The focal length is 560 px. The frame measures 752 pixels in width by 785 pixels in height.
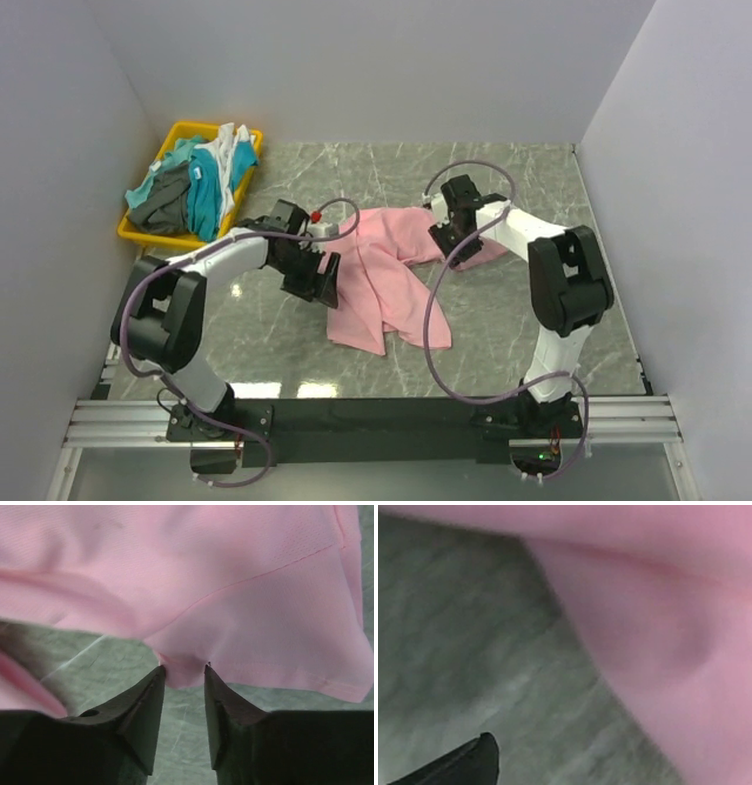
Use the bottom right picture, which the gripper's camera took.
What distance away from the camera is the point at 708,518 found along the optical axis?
0.477 feet

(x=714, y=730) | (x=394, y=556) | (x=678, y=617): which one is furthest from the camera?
(x=714, y=730)

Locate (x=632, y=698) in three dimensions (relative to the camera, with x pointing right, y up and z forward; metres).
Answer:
(0.022, -0.017, 0.177)

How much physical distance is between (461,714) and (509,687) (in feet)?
0.052

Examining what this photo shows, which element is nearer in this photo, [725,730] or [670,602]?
[670,602]

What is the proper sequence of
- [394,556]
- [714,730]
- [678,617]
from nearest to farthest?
[394,556] → [678,617] → [714,730]

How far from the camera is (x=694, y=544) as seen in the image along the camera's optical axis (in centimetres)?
14.8

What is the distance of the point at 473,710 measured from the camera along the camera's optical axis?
0.554ft

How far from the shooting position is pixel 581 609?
0.528ft

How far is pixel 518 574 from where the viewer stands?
6.10 inches

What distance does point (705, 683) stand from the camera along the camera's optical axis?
175 mm

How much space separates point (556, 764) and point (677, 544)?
8.6 centimetres

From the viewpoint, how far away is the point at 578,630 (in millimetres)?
166

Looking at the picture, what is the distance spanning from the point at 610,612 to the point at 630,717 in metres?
0.046

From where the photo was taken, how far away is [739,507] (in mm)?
147

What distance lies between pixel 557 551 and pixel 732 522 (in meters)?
0.047

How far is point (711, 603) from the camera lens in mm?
162

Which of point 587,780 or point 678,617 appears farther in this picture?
point 587,780

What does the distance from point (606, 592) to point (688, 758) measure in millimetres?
69

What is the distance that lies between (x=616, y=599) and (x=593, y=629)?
0.012m

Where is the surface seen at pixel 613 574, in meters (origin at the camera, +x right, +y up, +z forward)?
(0.014, 0.020, 0.156)

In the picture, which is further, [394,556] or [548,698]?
[548,698]

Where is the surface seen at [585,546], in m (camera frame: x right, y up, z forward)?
(0.006, 0.025, 0.148)
